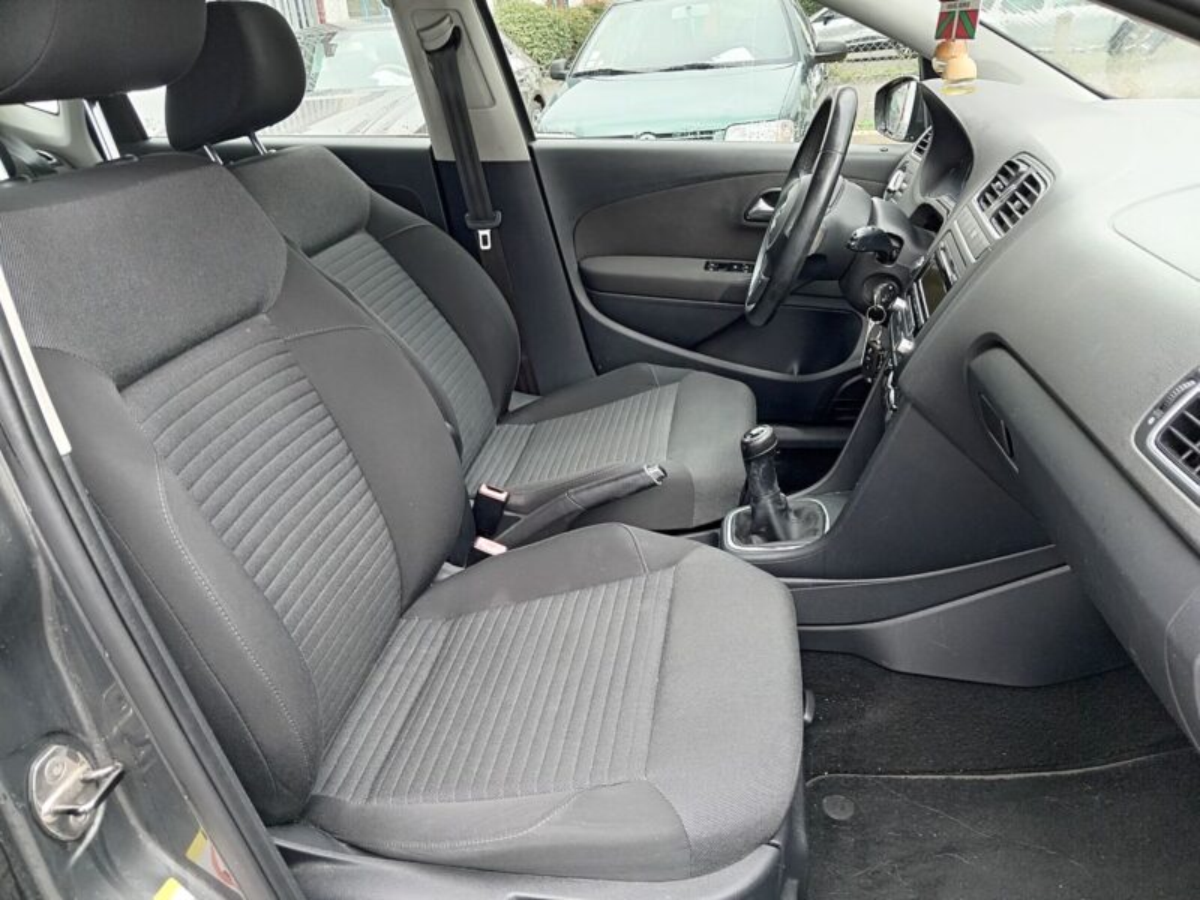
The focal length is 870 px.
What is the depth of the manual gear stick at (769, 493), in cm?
115.4
